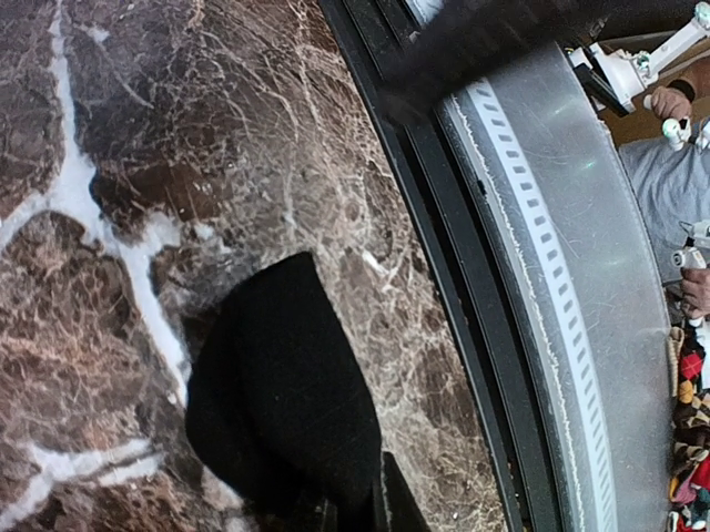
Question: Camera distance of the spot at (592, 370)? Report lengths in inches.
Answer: 8 inches from the camera.

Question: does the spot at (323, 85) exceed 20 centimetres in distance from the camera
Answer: no

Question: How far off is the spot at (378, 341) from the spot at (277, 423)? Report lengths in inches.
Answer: ~2 inches

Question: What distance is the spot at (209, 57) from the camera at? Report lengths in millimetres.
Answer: Looks like 112 millimetres.

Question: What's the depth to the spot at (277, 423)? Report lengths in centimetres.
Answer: It's 8 centimetres away.

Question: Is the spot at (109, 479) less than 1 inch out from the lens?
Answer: no

